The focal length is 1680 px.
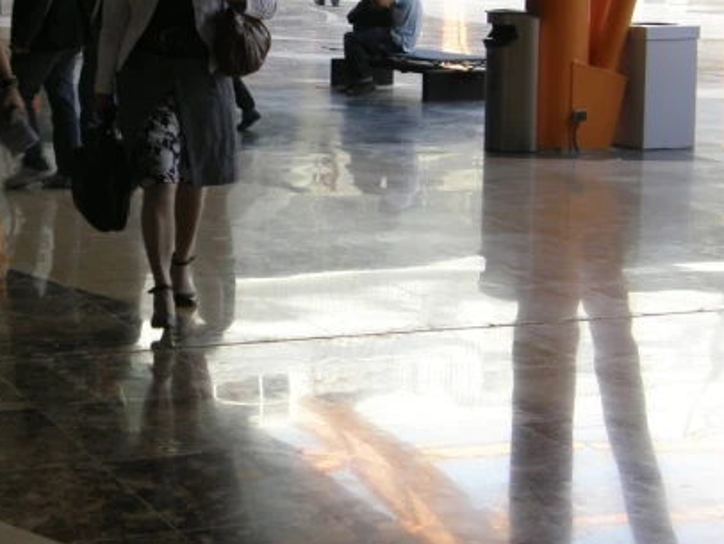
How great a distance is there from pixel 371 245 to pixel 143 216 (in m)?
1.87

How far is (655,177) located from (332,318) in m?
4.22

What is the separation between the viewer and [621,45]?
11210mm

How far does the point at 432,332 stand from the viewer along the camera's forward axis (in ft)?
19.9

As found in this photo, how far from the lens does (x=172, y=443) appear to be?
471 centimetres

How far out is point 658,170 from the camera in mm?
10308

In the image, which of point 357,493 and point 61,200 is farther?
point 61,200

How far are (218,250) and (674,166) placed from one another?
3.96 m

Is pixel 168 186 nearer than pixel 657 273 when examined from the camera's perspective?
Yes

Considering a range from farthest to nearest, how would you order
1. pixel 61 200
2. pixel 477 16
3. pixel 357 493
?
1. pixel 477 16
2. pixel 61 200
3. pixel 357 493

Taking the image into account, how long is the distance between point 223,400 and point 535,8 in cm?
642

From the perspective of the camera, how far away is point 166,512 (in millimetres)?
4154

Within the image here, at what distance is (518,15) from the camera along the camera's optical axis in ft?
36.0

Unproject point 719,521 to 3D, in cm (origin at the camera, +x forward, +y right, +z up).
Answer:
(422, 87, -61)

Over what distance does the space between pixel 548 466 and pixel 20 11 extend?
5.28 m

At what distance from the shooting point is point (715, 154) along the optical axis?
11.2 m

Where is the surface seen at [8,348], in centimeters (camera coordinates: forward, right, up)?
(570, -121, -26)

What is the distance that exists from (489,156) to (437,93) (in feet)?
11.5

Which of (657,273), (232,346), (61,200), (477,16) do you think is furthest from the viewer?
(477,16)

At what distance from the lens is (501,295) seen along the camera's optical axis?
6.71m

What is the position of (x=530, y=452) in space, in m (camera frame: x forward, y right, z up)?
(4.74, 0.47, -0.50)

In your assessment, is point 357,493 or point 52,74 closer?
point 357,493

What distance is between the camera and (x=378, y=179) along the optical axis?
32.1 feet
